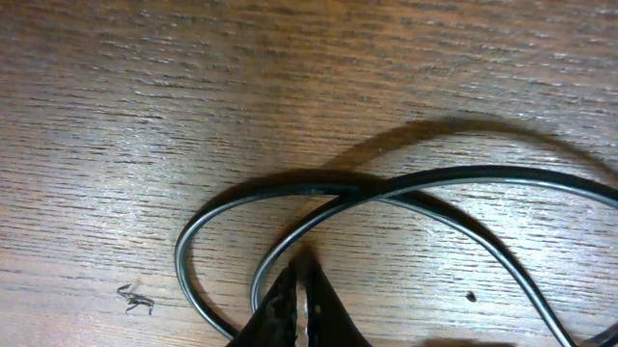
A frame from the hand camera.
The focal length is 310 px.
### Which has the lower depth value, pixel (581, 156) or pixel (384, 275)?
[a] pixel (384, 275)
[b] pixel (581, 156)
[b]

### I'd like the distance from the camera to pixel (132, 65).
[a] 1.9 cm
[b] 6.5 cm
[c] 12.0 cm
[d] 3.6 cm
[b]

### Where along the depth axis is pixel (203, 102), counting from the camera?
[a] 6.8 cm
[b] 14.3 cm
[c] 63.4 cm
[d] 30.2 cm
[a]

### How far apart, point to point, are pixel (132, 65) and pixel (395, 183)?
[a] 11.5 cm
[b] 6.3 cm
[b]

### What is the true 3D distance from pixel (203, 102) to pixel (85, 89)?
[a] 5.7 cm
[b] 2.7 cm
[b]

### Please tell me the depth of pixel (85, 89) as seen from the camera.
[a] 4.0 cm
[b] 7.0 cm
[b]

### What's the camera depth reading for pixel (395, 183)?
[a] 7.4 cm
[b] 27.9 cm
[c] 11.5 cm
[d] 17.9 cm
[a]

